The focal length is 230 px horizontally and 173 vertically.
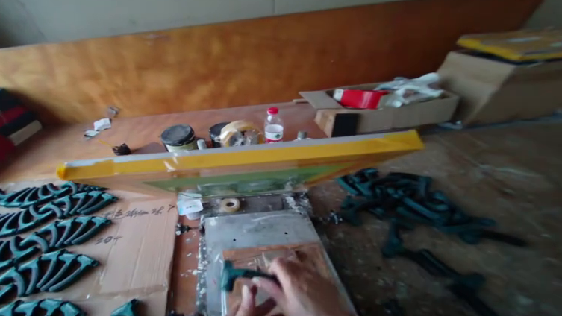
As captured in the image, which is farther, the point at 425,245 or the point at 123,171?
the point at 425,245

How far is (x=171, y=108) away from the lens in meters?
1.20

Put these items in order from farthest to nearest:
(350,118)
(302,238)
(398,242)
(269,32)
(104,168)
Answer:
(269,32) > (350,118) > (398,242) > (302,238) > (104,168)

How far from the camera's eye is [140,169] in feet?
0.47

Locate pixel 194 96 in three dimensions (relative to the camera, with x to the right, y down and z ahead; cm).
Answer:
(-45.7, -43.9, 117.1)

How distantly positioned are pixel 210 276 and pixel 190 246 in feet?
0.50

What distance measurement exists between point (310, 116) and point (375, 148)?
3.453ft

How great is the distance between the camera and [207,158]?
153 mm

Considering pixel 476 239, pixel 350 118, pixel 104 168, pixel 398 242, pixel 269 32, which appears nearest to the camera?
pixel 104 168

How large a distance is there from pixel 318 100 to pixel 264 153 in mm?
838

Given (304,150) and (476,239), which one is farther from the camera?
(476,239)

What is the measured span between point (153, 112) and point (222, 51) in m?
0.57

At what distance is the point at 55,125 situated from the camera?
44.96 inches

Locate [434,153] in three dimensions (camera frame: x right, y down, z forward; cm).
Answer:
(50.3, -1.6, 93.1)

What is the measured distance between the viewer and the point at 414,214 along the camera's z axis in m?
0.65

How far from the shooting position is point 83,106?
1076 millimetres

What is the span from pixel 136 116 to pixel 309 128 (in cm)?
96.3

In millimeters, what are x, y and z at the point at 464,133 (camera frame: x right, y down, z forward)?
(690, -119, 1094)

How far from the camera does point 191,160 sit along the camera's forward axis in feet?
0.49

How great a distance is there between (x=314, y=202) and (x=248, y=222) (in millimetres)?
243

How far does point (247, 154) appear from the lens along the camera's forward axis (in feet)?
0.52

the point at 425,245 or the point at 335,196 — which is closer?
the point at 425,245

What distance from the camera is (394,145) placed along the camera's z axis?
7.10 inches
